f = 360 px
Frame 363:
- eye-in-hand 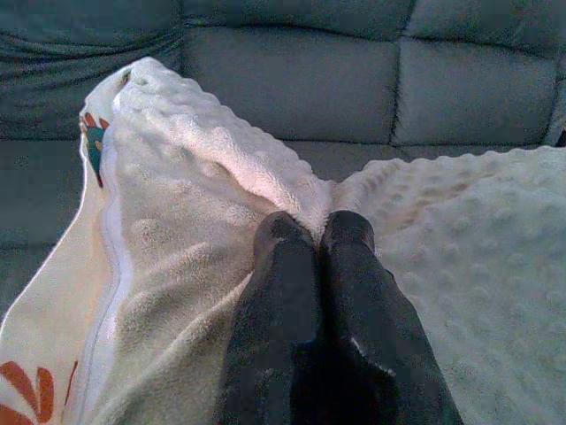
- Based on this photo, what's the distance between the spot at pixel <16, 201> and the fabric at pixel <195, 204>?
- 51.2 cm.
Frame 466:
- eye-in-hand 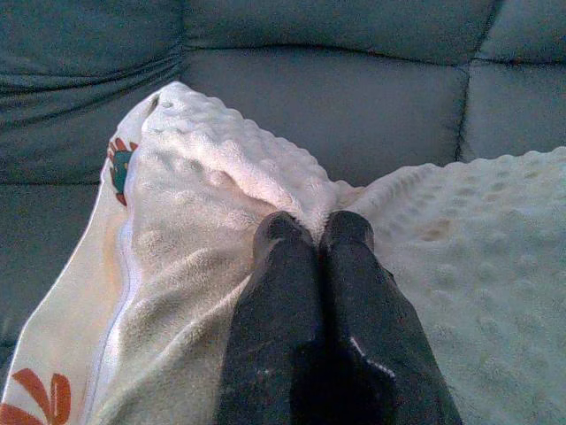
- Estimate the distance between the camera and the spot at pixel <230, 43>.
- 58.2 cm.
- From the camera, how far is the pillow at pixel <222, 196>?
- 12.2 cm.
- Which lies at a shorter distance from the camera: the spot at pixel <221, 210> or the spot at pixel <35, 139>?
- The spot at pixel <221, 210>.
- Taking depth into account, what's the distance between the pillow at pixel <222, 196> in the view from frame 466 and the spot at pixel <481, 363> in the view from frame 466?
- 8.8 cm.
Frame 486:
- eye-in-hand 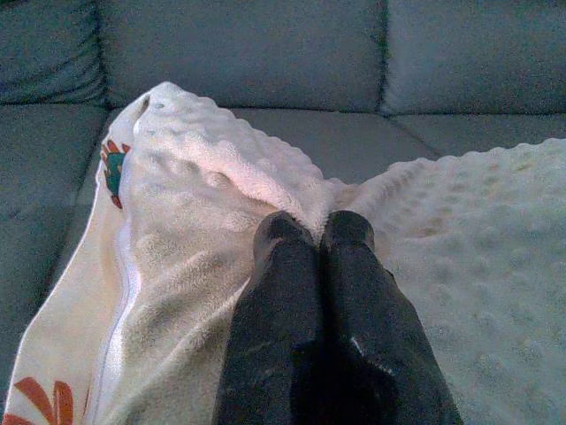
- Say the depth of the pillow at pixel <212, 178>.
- 12.8 cm.
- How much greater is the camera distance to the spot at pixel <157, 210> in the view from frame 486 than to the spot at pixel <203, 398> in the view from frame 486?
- 4.8 cm.
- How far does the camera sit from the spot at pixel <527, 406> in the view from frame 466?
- 7.6 cm.
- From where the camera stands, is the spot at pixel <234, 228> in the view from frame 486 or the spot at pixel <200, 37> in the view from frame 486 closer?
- The spot at pixel <234, 228> in the view from frame 486.
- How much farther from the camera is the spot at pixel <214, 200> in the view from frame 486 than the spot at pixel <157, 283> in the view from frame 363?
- 2.8 cm.
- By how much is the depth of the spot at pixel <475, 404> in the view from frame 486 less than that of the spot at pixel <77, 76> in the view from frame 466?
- 44.8 cm.
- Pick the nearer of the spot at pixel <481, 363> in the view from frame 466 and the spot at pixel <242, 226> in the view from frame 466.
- The spot at pixel <481, 363> in the view from frame 466.
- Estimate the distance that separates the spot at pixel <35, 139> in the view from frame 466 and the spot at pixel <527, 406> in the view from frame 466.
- 63.8 cm.
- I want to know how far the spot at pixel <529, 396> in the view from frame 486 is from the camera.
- 7.6 cm.
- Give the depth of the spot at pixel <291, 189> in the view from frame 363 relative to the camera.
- 10.9 cm.
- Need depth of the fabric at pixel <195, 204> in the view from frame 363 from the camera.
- 11.6 cm.
